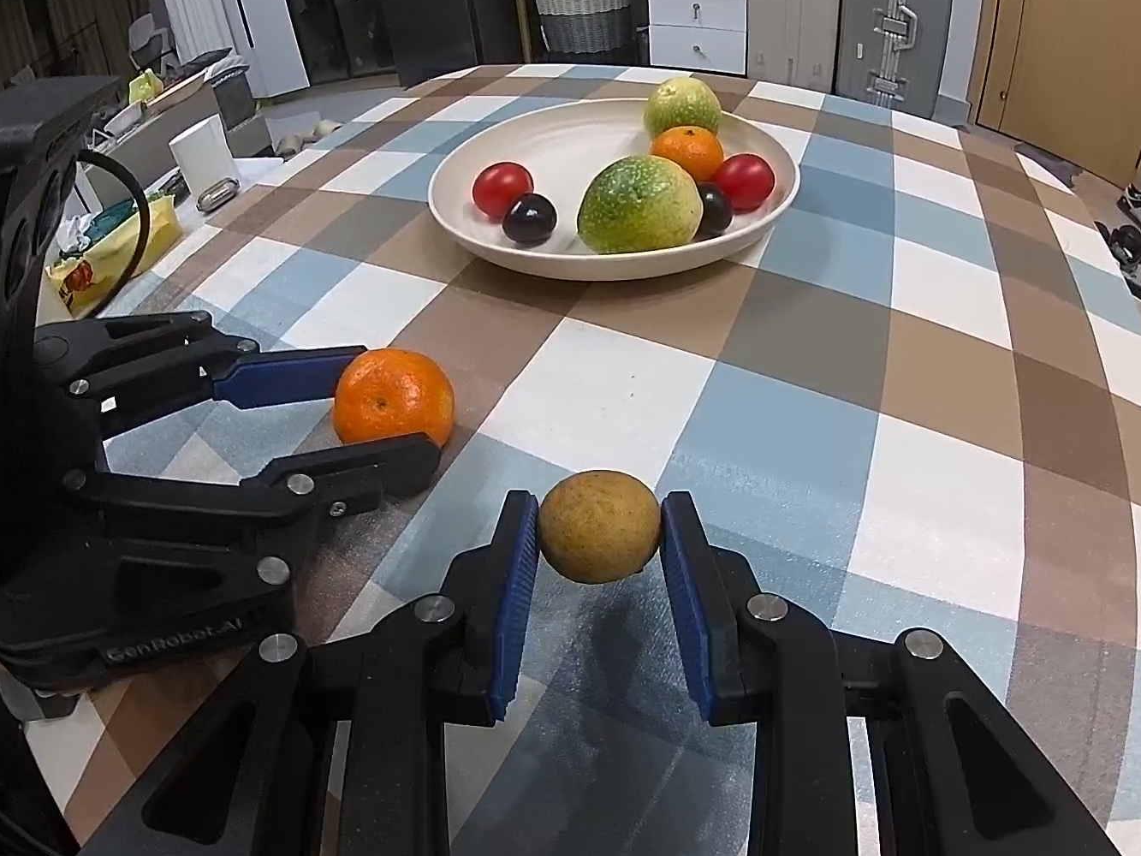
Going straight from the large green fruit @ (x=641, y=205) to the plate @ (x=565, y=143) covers 16.2 cm.
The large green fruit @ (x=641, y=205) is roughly 5.0 cm across.
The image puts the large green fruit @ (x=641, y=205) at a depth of 19.7 cm.
